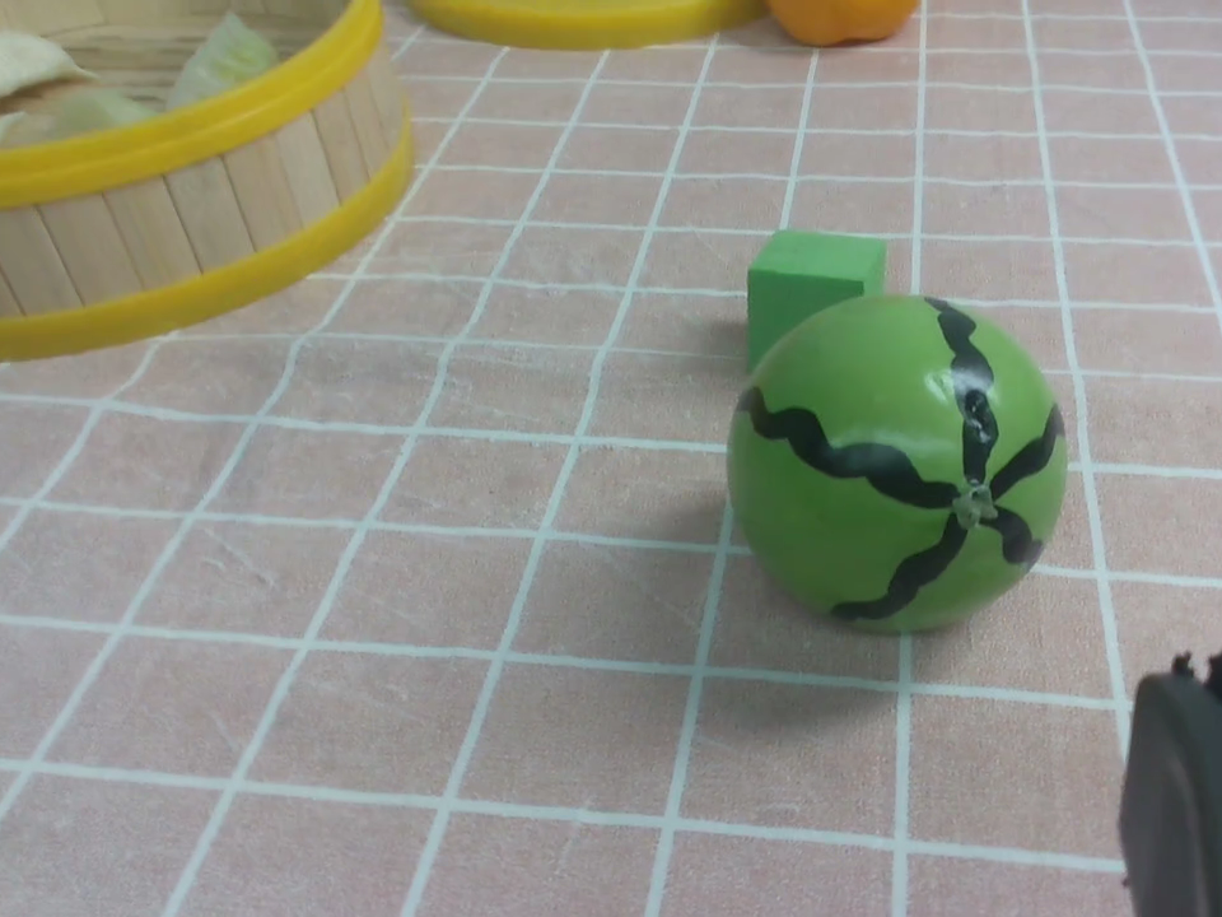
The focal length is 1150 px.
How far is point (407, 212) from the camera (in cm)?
44.1
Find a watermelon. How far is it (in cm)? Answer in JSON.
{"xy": [895, 431], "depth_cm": 23.9}
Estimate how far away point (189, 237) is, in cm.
37.3
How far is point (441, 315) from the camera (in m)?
0.390
